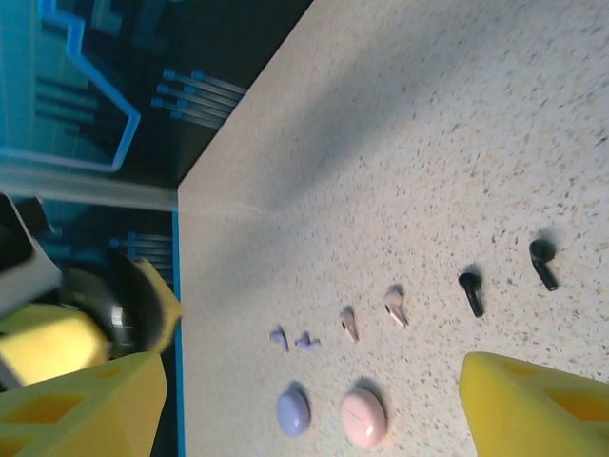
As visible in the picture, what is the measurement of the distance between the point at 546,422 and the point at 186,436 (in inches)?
32.43

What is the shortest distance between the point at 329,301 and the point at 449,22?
28.8 cm

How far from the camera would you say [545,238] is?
239 mm

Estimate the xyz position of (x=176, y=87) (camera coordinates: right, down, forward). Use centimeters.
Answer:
(-21.4, -24.1, 61.4)

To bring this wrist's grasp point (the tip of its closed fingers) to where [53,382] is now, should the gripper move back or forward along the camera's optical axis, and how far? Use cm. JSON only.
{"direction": "back", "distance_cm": 1.9}

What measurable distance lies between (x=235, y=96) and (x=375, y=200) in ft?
1.310

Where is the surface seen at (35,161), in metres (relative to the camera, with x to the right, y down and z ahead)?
(-0.557, -0.146, 0.760)

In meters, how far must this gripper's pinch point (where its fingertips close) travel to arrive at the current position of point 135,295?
0.082

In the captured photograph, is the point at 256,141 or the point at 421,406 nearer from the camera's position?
the point at 421,406

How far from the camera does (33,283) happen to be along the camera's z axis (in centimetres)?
19.7

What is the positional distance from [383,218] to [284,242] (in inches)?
6.88

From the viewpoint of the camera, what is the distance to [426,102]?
32.5 cm

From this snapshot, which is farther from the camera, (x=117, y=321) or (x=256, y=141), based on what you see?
(x=256, y=141)

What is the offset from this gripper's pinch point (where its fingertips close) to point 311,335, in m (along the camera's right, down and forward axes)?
(0.005, 0.085, 0.338)

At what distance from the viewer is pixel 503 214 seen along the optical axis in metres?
0.262

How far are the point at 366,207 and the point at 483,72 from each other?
0.153m

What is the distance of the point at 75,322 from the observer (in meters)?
0.136

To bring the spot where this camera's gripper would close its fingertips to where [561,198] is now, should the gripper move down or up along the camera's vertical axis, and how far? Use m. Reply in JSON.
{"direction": "up", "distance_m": 0.056}

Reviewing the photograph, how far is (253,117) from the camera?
60.7 centimetres

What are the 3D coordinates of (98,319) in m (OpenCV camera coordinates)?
(-0.077, 0.032, 0.138)

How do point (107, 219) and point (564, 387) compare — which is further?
point (107, 219)

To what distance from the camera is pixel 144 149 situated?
0.769 m

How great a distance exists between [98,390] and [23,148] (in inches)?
33.23

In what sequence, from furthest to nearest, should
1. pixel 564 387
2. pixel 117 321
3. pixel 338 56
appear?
pixel 338 56
pixel 117 321
pixel 564 387

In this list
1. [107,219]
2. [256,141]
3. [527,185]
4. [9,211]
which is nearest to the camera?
[9,211]

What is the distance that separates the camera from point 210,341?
0.674 m

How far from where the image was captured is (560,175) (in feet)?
0.770
